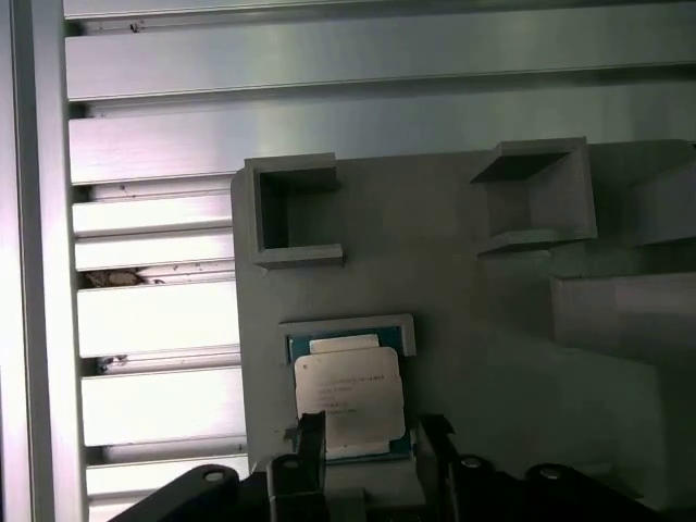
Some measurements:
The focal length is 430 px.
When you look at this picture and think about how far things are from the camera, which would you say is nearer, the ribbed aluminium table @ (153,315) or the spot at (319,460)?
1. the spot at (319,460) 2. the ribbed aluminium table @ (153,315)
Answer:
1
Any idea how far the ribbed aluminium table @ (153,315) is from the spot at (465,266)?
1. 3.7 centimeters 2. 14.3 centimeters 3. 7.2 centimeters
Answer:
2
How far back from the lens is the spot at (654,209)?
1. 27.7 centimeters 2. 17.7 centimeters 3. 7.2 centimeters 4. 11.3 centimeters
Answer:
2
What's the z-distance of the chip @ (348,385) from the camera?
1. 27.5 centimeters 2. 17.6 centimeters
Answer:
2
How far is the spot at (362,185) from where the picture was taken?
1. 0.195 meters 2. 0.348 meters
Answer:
1
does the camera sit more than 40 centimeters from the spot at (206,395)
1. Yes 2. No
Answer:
2
